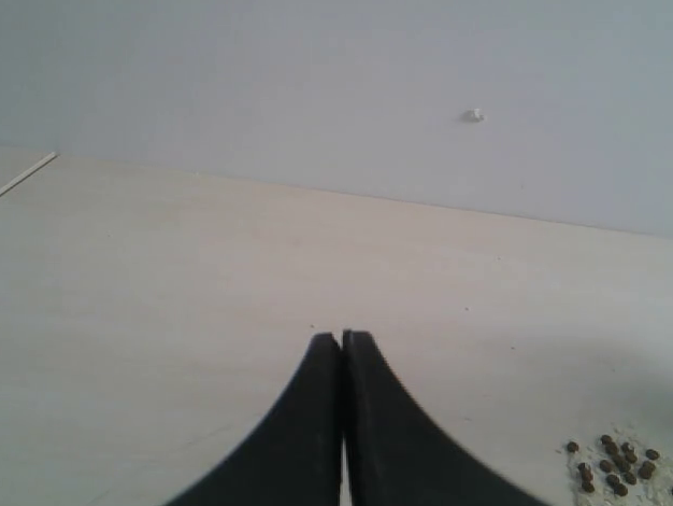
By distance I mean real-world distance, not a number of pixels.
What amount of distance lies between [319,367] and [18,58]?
671 millimetres

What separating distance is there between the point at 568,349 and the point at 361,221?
26.6 centimetres

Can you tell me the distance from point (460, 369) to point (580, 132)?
0.371 metres

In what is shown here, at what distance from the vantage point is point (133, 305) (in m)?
0.446

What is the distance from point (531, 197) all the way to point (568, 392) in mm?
328

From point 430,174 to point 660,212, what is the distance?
30.6 centimetres

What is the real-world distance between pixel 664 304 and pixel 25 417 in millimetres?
586

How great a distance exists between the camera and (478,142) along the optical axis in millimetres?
649

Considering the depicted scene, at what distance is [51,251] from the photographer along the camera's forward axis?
49.7cm

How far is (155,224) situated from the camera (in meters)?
0.563

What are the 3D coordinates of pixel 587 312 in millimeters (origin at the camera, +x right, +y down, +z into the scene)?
(247, 58, 530)

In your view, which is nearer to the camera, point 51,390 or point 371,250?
point 51,390

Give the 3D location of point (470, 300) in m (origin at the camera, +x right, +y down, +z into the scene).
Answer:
(0.130, 0.046, 0.519)

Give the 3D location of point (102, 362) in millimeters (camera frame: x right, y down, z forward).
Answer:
(-169, 78, 388)

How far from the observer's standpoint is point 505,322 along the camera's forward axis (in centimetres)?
49.5

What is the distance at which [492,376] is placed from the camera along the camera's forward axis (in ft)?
1.414

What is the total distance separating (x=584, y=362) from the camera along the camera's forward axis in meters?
0.461

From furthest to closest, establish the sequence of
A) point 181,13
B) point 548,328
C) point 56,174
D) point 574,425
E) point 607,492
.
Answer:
1. point 56,174
2. point 181,13
3. point 548,328
4. point 574,425
5. point 607,492

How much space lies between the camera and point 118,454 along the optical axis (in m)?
0.327

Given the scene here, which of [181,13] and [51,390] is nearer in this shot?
[51,390]

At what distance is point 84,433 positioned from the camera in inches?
13.24

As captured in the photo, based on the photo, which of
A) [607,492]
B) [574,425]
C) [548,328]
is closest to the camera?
[607,492]

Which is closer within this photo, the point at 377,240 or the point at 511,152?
the point at 377,240
